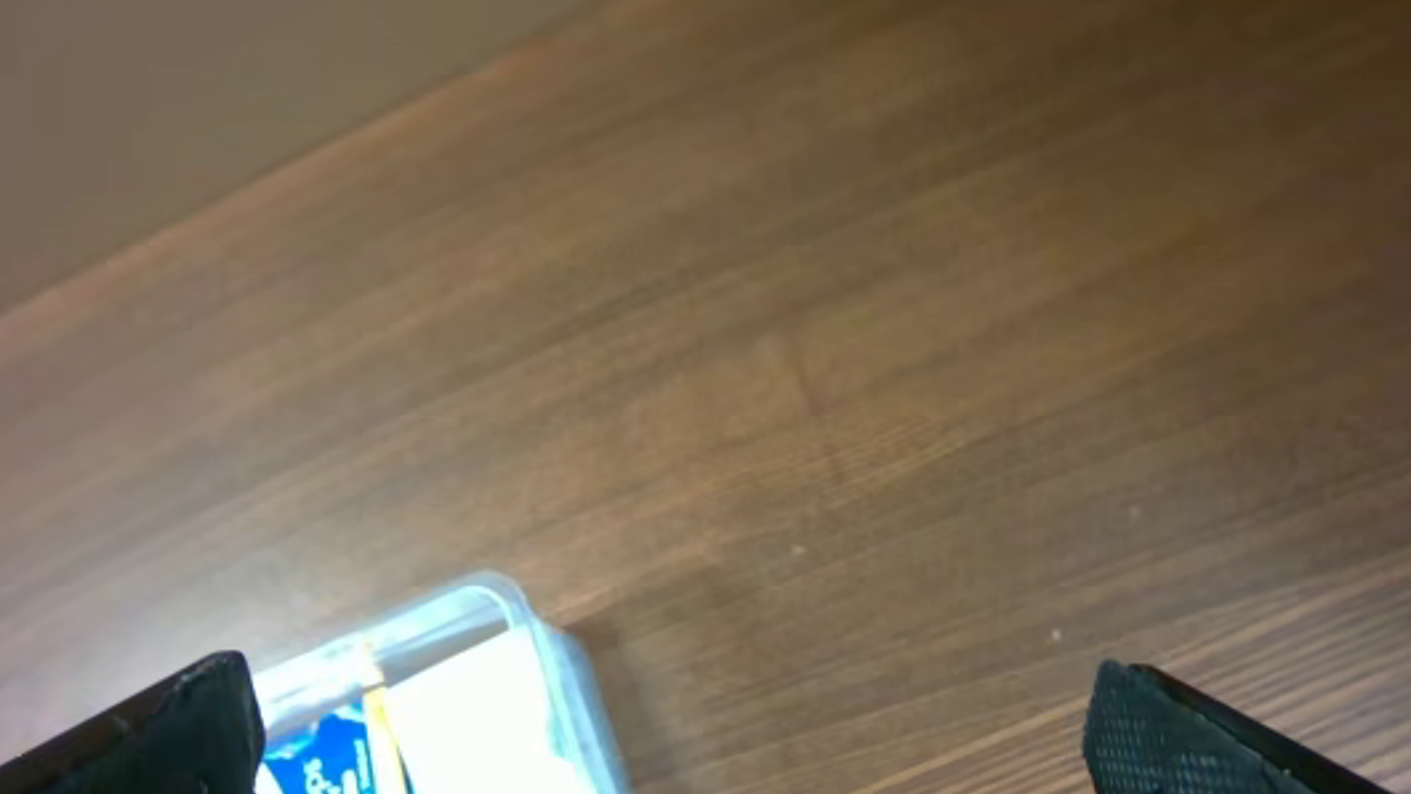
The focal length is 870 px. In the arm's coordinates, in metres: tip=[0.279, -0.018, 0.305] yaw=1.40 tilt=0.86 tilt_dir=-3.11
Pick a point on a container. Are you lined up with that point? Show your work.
Container: at (464, 654)
Going straight down, the gripper lands at: (858, 739)
Error right in the image ≈ -0.173 m
Error up in the image ≈ 0.035 m
Image right, in the arm's axes = (cos(yaw), sin(yaw)) = (cos(1.40), sin(1.40)) = (0.170, 0.985)
Image up, in the arm's axes = (-sin(yaw), cos(yaw)) = (-0.985, 0.170)
Move = error right × image right + error up × image up = -0.173 × (0.170, 0.985) + 0.035 × (-0.985, 0.170) = (-0.064, -0.164) m
Target = tip + move = (0.279, -0.018) + (-0.064, -0.164) = (0.215, -0.182) m
Length of the move = √((-0.064)² + (-0.164)²) = 0.176 m
Lined up (within 0.02 m)? 0.176 ≥ 0.02, so no
